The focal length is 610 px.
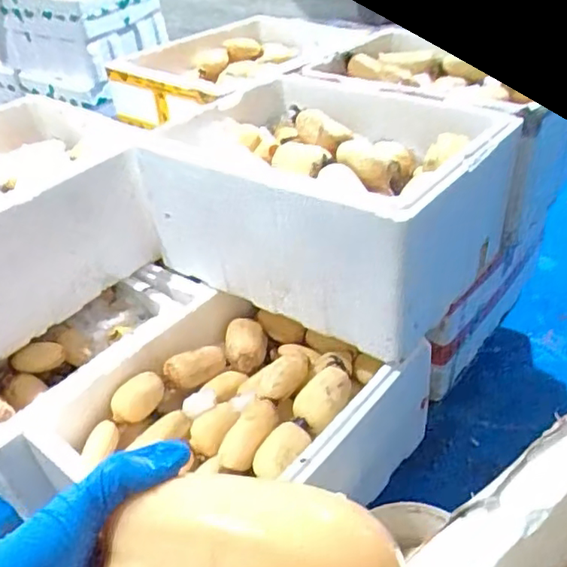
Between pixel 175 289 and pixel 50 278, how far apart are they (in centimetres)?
25.6

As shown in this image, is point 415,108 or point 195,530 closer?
point 195,530

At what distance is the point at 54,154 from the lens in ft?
4.41

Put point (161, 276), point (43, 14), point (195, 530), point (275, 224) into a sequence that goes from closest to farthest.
point (195, 530) → point (275, 224) → point (161, 276) → point (43, 14)

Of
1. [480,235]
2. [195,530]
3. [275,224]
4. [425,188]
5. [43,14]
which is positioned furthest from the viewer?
[43,14]

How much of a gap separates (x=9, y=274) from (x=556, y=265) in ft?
5.01

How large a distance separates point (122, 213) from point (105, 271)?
13.5 cm

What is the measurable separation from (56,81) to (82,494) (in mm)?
2692

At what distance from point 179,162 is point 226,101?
347mm

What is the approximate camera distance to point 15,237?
1.17 m

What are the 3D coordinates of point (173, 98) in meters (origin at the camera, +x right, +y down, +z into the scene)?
(-0.280, -0.468, 1.542)

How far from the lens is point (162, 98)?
5.142 ft

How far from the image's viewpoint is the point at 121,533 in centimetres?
27.4

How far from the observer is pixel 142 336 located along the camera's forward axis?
1.22m

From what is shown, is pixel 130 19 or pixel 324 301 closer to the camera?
pixel 324 301

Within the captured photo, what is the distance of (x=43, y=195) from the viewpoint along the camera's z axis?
1.18 m

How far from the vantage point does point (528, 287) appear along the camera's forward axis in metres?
1.76

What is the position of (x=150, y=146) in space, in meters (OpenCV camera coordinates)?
(-0.258, -0.267, 1.182)

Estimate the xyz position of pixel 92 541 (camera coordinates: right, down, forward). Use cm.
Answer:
(-8.7, 11.7, 27.6)

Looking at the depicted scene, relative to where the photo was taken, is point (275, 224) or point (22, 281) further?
point (22, 281)

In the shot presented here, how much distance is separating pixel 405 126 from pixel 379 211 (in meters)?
0.35

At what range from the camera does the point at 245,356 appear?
1.20 meters

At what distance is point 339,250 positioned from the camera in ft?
3.28
